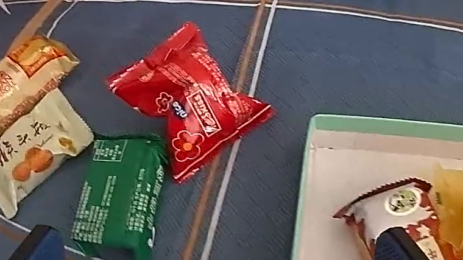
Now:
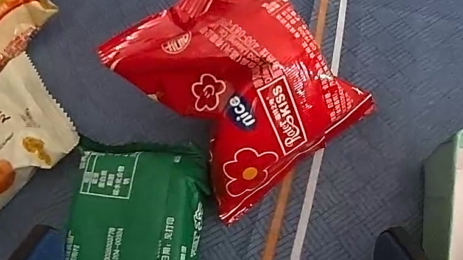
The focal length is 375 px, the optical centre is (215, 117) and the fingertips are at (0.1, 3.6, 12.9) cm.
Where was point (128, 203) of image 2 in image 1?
[120, 164]
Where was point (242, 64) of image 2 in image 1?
[179, 85]
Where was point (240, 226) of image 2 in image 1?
[187, 184]
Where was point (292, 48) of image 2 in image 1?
[207, 76]
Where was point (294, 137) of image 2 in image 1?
[212, 126]
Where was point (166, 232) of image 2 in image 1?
[139, 176]
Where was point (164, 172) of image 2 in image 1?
[140, 147]
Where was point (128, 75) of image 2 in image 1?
[122, 96]
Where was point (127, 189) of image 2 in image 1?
[120, 156]
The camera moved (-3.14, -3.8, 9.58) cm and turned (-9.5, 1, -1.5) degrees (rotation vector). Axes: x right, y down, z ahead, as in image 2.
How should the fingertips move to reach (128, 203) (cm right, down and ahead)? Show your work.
Match in image 1: (120, 164)
Lens distortion: small
Corrected for the turn = (120, 164) rotated by (9.5, -1, 1.5) degrees = (113, 99)
Parallax in y = 99 − 203 = -104 px
Pixels from centre = 99 − 117 = -18 px
Depth = (focal length × move down − pixels from centre × move ahead) / parallax = (375 × (-3.8) − (-18) × 9.58) / (-104) = (-1425 − (-172.44)) / (-104) = -1252.56 / (-104) = 12.0 cm
Right of the camera ≈ -2.9 cm
Down from the camera ≈ 2.9 cm
From the fingertips = (right, down, depth) − fingertips = (-2.9, 2.9, 12.0) − (0.1, 3.6, 12.9) = (-3.0, -0.7, -0.9) cm
Between the fingers? maybe
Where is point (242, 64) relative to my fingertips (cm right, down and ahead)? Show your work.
Match in image 1: (179, 85)
Lens distortion: small
Corrected for the turn = (179, 85) rotated by (9.5, -1, 1.5) degrees = (173, 20)
Parallax in x = 173 − 242 = -69 px
Pixels from centre = 173 − 215 = -42 px
Depth = (focal length × move right − pixels from centre × move ahead) / parallax = (375 × (-3.14) − (-42) × 9.58) / (-69) = (-1177.5 − (-402.36)) / (-69) = -775.14 / (-69) = 11.2 cm
Right of the camera = (x − centre x) × depth / focal length = (242 − 215) × 11.2 / 375 = 0.8 cm
Down from the camera = (y − centre y) × depth / focal length = (64 − 117) × 11.2 / 375 = -1.6 cm
From the fingertips = (right, down, depth) − fingertips = (0.8, -1.6, 11.2) − (0.1, 3.6, 12.9) = (0.7, -5.2, -1.7) cm
Between the fingers? no
